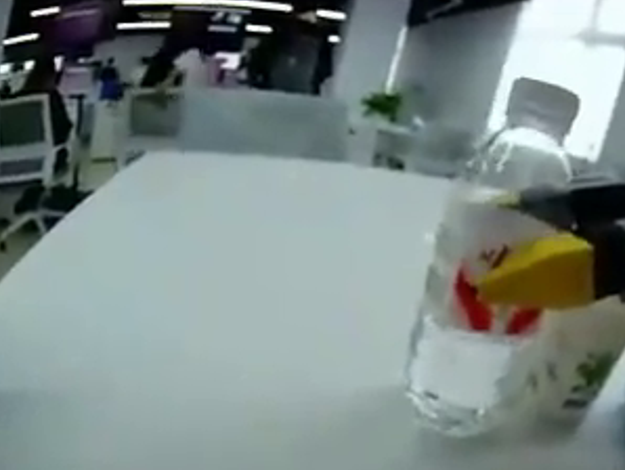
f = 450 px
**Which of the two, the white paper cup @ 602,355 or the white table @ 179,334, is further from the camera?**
The white table is deeper.

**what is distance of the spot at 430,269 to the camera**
Somewhere near 8in.

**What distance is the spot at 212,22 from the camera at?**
119in from the camera.

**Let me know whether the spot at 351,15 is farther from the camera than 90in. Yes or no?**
yes

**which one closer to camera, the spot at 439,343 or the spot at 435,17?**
I'd say the spot at 439,343.

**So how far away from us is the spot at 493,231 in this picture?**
The camera is 7in from the spot at 493,231.

